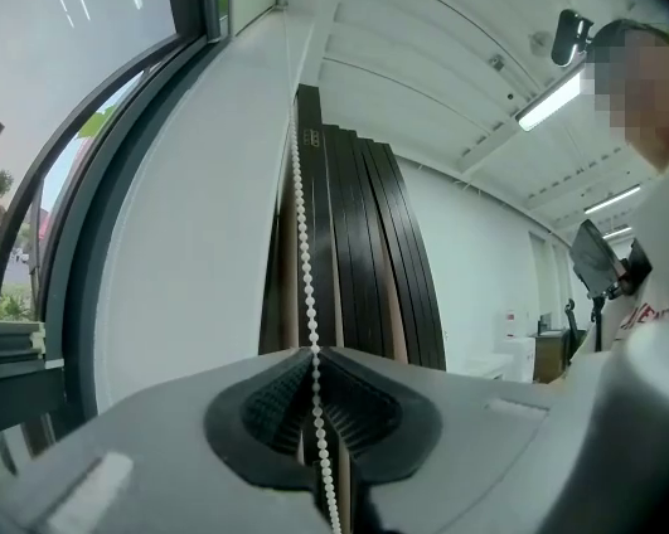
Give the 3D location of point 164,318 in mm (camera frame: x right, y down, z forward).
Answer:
(-220, 71, 188)

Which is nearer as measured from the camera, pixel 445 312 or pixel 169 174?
pixel 169 174

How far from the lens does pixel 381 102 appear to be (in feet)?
4.363

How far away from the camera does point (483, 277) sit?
6.074 ft

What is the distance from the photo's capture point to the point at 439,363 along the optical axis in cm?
48.5

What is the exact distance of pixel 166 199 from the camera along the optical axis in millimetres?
213

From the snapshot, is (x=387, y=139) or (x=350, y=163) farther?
(x=387, y=139)

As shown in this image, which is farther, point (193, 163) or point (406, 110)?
point (406, 110)

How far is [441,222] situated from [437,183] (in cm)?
51.2

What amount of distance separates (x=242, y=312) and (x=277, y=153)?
0.849ft

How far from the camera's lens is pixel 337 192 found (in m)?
0.499

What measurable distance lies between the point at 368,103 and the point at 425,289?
5.596ft

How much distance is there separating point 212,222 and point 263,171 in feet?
0.369

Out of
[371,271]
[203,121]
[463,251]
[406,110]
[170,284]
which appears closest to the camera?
[170,284]

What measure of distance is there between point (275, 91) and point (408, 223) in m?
0.490

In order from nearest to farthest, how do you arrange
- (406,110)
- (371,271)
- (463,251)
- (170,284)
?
(170,284), (371,271), (406,110), (463,251)

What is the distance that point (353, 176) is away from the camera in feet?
1.725

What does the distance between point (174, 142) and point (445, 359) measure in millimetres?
821

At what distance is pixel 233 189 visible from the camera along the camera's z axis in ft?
0.801

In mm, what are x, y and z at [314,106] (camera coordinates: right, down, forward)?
(-41, -414, 395)

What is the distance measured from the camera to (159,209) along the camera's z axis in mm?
207

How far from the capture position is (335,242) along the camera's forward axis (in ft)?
1.551

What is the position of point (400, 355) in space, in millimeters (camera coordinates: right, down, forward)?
(170, 226, 459)
